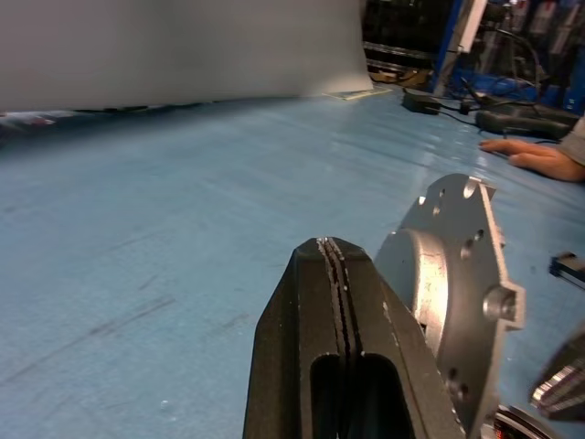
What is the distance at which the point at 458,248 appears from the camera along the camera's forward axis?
0.099 metres

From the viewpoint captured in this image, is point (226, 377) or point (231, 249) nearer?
point (226, 377)

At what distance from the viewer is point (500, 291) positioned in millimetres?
78

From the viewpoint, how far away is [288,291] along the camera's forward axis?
0.253 ft

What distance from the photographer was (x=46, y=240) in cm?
23.5

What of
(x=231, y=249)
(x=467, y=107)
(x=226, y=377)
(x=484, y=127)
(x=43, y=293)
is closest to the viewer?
(x=226, y=377)

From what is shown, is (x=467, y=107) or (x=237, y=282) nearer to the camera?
(x=237, y=282)

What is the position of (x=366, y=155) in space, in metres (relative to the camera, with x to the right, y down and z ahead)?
(0.095, -0.091, 0.492)

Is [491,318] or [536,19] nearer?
[491,318]

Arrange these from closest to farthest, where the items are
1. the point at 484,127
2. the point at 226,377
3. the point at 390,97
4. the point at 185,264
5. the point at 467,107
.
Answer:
the point at 226,377
the point at 185,264
the point at 484,127
the point at 467,107
the point at 390,97

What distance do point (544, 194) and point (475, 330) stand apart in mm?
493

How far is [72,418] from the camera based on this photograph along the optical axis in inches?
5.56

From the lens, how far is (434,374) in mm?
61

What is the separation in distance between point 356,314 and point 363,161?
1.384 ft

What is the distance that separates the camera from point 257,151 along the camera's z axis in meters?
0.444

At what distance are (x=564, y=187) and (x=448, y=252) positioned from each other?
1.785 ft

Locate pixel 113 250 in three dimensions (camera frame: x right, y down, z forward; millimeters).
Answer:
(-121, 18, 236)

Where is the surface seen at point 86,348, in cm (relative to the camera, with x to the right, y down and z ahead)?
(-10.0, 6.0, 16.9)

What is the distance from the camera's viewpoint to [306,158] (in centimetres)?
44.7

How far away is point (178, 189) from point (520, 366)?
28.5cm

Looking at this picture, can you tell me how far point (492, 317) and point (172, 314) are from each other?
0.540 ft

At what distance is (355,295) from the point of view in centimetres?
7.2

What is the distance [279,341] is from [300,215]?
9.94 inches
